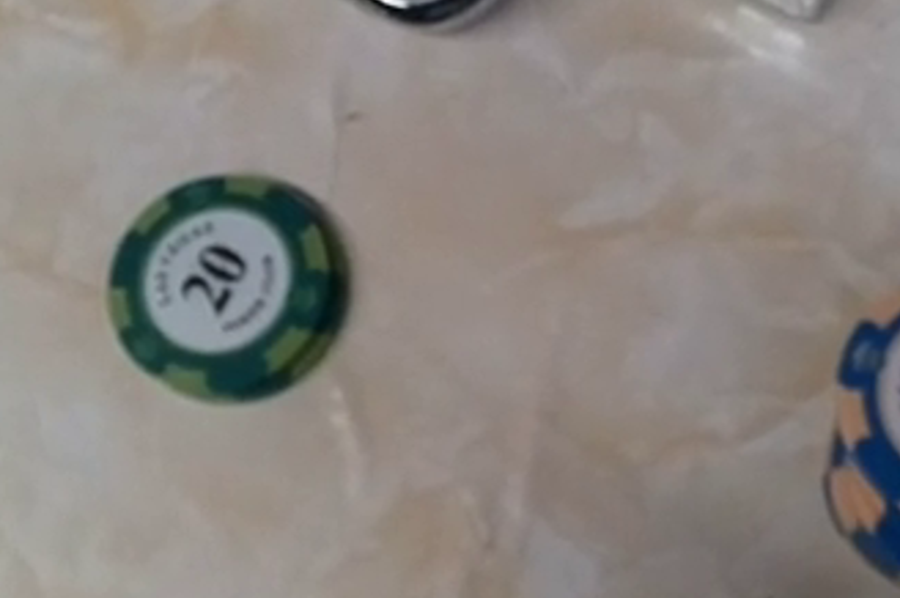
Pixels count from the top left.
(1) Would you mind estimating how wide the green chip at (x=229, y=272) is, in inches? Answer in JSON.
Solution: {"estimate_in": 1.7}
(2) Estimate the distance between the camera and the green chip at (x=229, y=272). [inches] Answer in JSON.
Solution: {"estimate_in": 9.5}
